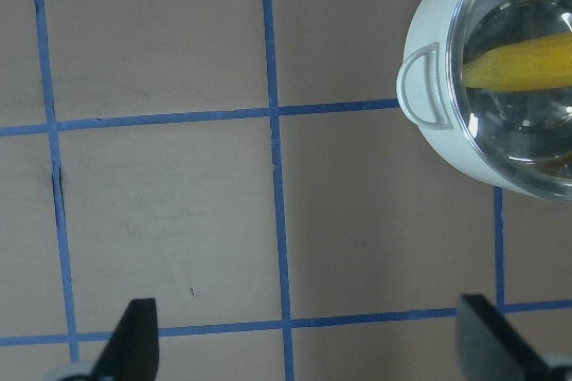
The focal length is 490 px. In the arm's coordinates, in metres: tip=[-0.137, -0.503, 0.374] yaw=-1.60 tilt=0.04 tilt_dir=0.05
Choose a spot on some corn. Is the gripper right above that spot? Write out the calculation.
Corn: at (538, 64)
Where the gripper would land: (277, 161)
Offset right in the image ≈ 0.233 m
Offset up in the image ≈ 0.097 m
Image right, in the arm's axes = (cos(yaw), sin(yaw)) = (cos(-1.60), sin(-1.60)) = (-0.029, -1.000)
Image up, in the arm's axes = (-sin(yaw), cos(yaw)) = (1.000, -0.029)
Move = offset right × image right + offset up × image up = 0.233 × (-0.029, -1.000) + 0.097 × (1.000, -0.029) = (0.090, -0.236) m
Target = tip + move = (-0.137, -0.503) + (0.090, -0.236) = (-0.047, -0.739) m
Length of the move = √(0.090² + (-0.236)²) = 0.253 m
Lined up (within 0.02 m)? 0.253 ≥ 0.02, so no
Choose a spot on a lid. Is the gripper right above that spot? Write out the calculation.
Lid: at (526, 21)
Where the gripper would land: (277, 161)
Offset right in the image ≈ 0.251 m
Offset up in the image ≈ 0.142 m
Image right, in the arm's axes = (cos(yaw), sin(yaw)) = (cos(-1.60), sin(-1.60)) = (-0.029, -1.000)
Image up, in the arm's axes = (-sin(yaw), cos(yaw)) = (1.000, -0.029)
Move = offset right × image right + offset up × image up = 0.251 × (-0.029, -1.000) + 0.142 × (1.000, -0.029) = (0.135, -0.255) m
Target = tip + move = (-0.137, -0.503) + (0.135, -0.255) = (-0.002, -0.758) m
Length of the move = √(0.135² + (-0.255)²) = 0.289 m
Lined up (within 0.02 m)? 0.289 ≥ 0.02, so no
